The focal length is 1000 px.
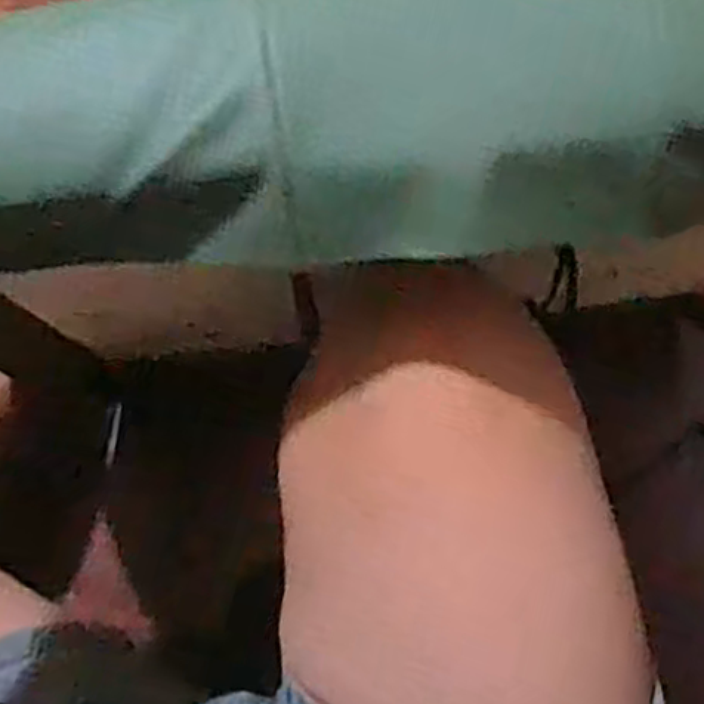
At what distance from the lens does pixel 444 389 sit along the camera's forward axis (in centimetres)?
48.5

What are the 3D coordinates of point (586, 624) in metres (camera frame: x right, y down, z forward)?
(0.115, 0.134, 0.494)

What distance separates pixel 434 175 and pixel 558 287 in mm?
216

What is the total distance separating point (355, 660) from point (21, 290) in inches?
11.38

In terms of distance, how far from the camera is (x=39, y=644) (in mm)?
617

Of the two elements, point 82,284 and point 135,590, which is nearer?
point 82,284

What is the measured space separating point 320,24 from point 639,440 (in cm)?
57.9

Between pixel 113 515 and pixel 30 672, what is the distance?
10.41 inches

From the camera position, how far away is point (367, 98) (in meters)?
0.43

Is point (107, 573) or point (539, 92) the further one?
point (107, 573)

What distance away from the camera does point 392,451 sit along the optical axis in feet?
1.60

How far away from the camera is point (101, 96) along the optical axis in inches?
17.20

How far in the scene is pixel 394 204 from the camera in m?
0.43

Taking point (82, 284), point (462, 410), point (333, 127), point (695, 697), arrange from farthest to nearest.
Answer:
point (695, 697) → point (82, 284) → point (462, 410) → point (333, 127)

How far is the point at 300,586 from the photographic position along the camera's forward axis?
0.55 m

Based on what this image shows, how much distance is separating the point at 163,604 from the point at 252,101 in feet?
1.75

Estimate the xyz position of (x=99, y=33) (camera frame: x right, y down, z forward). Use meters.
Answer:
(-0.116, -0.147, 0.456)

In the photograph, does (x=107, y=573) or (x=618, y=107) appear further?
(x=107, y=573)

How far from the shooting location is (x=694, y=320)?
0.86 meters

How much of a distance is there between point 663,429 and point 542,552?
1.452 ft

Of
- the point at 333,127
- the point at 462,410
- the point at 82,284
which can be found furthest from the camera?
the point at 82,284

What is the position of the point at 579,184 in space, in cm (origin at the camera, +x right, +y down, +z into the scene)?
(10.1, -7.5, 44.1)

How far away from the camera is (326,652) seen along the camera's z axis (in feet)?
1.74
